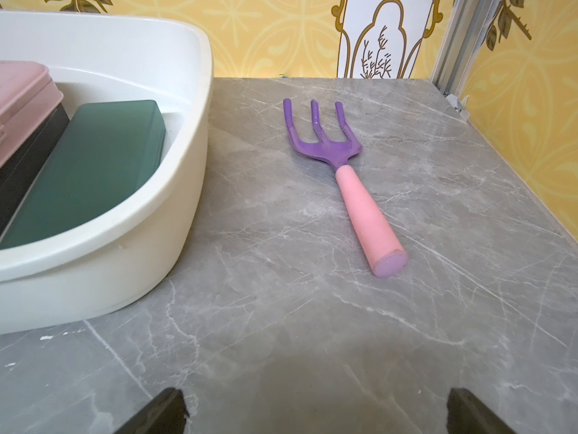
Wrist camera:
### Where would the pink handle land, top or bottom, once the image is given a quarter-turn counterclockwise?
top

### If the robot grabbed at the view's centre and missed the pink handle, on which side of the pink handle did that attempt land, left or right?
left

